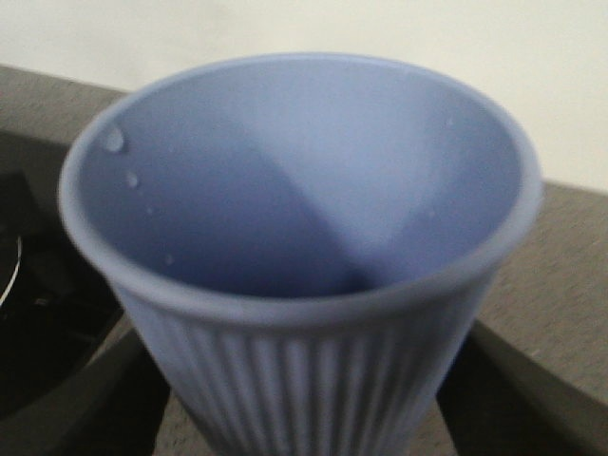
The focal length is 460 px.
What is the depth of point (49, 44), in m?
0.454
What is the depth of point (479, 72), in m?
0.363
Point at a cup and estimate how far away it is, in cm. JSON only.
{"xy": [298, 220], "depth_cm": 15.0}
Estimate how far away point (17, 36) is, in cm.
45.9
